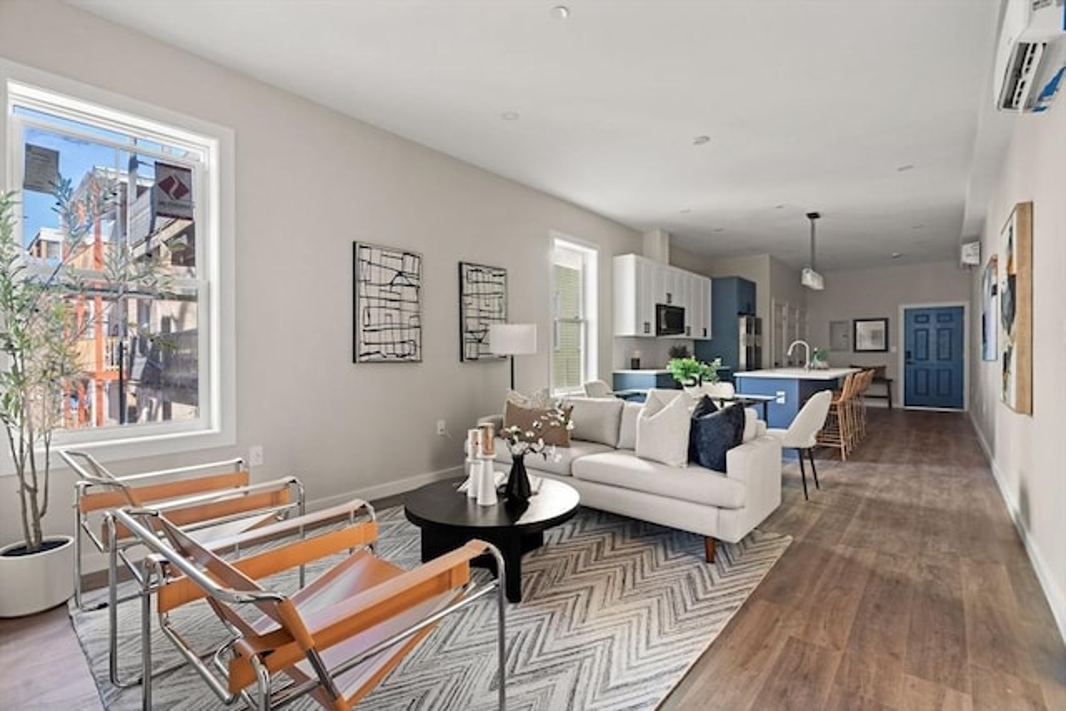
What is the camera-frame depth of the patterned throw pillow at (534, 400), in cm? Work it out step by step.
Edge pixels: (506, 398), (556, 399)
True span across the line of sight ≈ 38.5 cm
Span in pixels = √((556 - 506)² + (399 - 398)²) = 50 px
Focal length ≈ 540 px
Depth = focal length · true span / span in pixels = 540 · 38.5 / 50 = 415.8 cm
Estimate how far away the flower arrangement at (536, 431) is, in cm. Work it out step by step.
Edge pixels: (500, 431), (570, 431)
True span across the line of sight ≈ 36.5 cm
Span in pixels = 570 - 500 = 70 px
Depth = focal length · true span / span in pixels = 540 · 36.5 / 70 = 281.6 cm
